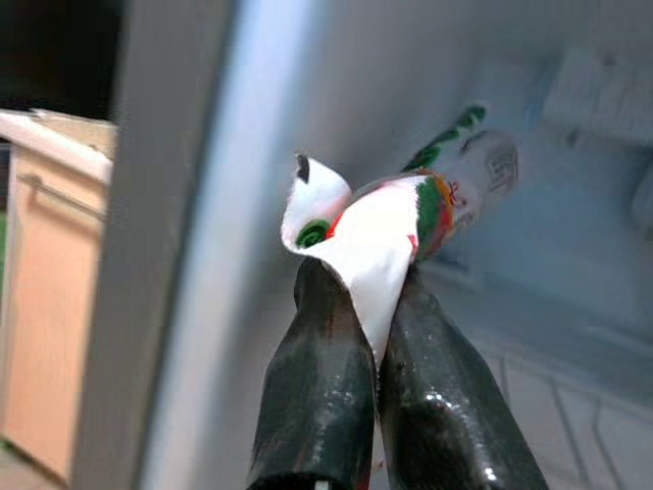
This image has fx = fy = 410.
the soft white pouch at (384, 230) distance from viewpoint ... 8.1 cm
pixel (57, 153) distance to camera ... 67.1 cm
camera range to pixel (42, 452) ... 84.4 cm
less depth (pixel (246, 142) vs pixel (335, 322)) ... pixel (335, 322)
pixel (264, 418) depth value ... 5.9 cm
est. distance pixel (246, 142) to the soft white pouch at (384, 230) ... 3.3 cm
